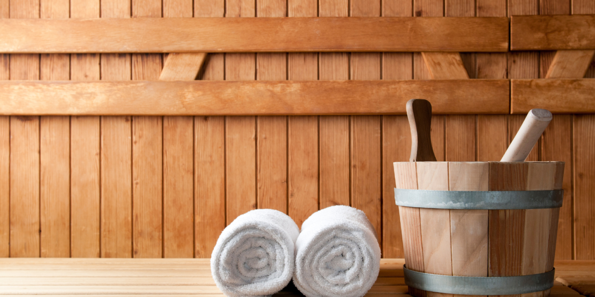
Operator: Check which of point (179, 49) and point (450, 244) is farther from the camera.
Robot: Point (179, 49).
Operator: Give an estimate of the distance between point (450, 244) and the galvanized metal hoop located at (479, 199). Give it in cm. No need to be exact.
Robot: Approx. 8 cm.
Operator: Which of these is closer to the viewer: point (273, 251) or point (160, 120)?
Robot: Point (273, 251).
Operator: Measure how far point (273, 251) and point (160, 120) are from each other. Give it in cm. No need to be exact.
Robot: Approx. 45 cm.
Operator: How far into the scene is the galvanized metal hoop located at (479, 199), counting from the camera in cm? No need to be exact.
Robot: Approx. 77 cm.
